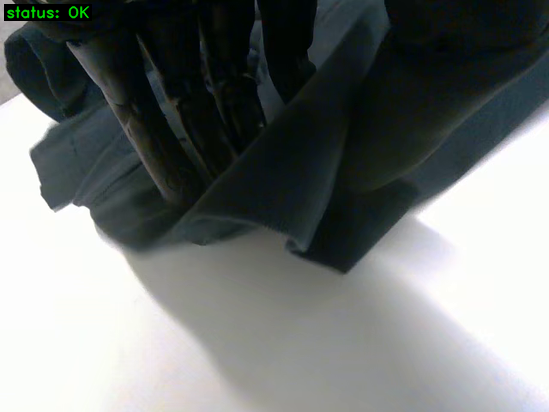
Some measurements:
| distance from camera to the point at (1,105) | 56.4 centimetres |
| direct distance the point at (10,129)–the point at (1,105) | 21.9 centimetres |
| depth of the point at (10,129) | 41.0 centimetres |
